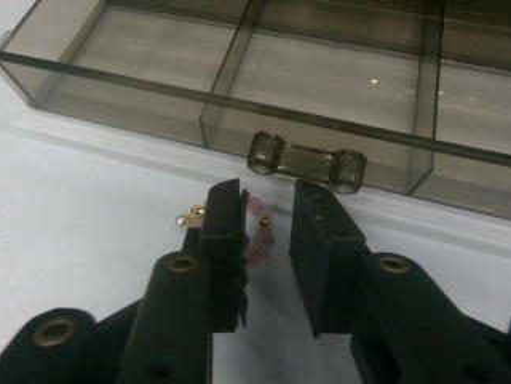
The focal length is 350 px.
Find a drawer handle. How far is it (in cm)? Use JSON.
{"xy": [305, 164], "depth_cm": 10.8}
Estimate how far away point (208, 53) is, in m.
0.153
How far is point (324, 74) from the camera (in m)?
0.144
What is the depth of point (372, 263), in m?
0.066
